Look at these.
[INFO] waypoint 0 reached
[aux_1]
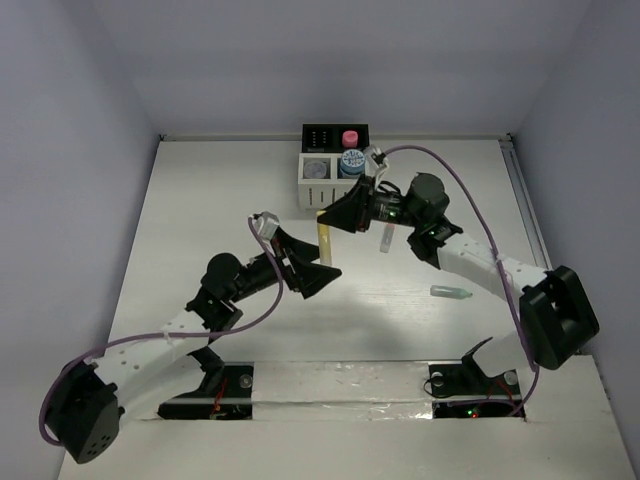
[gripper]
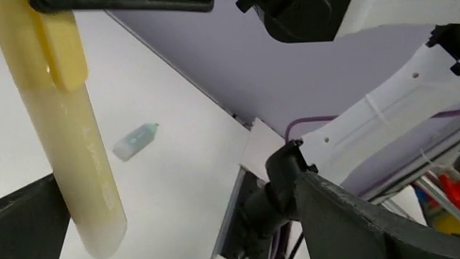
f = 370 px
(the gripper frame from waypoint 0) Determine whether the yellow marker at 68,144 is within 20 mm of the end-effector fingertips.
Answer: No
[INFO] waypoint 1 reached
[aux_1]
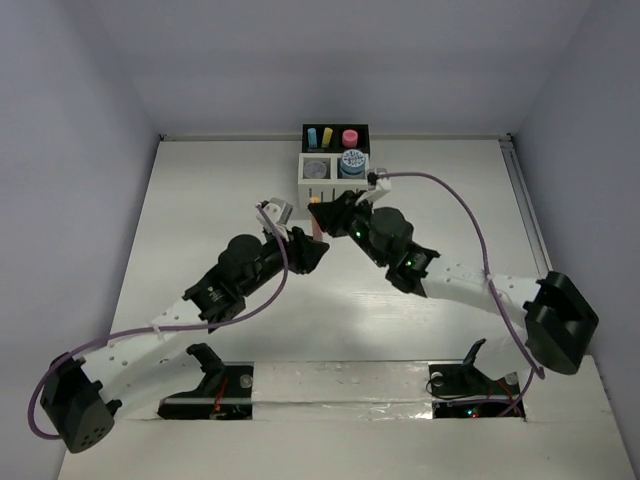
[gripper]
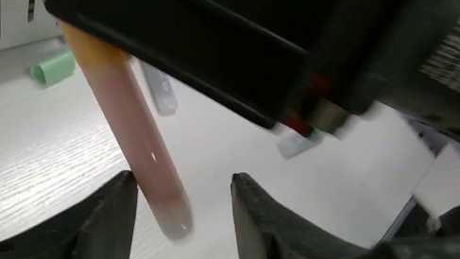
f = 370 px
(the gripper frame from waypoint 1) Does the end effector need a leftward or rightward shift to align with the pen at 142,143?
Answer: left
